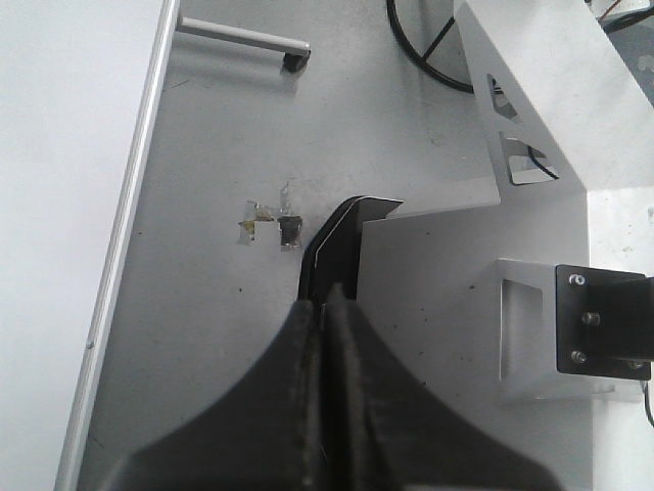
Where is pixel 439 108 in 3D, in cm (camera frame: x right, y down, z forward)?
(27.4, -27.8, 122.7)

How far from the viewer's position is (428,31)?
1.267 meters

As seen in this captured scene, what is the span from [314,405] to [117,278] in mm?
346

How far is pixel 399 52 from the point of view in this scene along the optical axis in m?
1.241

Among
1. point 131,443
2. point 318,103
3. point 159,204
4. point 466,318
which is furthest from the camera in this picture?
point 318,103

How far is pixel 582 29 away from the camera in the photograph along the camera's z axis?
43.5 centimetres

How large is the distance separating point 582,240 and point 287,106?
822mm

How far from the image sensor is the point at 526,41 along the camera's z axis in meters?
0.422

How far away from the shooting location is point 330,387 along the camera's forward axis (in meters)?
0.092

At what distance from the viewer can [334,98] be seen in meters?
1.186

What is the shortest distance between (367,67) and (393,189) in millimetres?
312

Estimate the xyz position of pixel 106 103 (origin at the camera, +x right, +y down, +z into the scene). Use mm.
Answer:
(-165, -89, 378)

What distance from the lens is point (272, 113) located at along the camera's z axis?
115.2cm

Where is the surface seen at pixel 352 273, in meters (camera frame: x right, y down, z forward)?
(0.046, 0.098, 0.962)

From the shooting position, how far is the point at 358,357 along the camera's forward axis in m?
0.082

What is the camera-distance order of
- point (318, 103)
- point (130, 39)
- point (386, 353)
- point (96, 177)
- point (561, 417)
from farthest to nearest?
point (318, 103), point (561, 417), point (130, 39), point (96, 177), point (386, 353)

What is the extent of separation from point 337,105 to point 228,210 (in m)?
0.359

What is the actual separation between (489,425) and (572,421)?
0.107 meters

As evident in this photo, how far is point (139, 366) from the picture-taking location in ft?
3.226

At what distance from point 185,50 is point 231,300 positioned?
22.91 inches

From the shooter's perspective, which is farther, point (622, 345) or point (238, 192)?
point (238, 192)

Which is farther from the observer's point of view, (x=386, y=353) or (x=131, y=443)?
(x=131, y=443)

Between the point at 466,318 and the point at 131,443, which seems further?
the point at 131,443
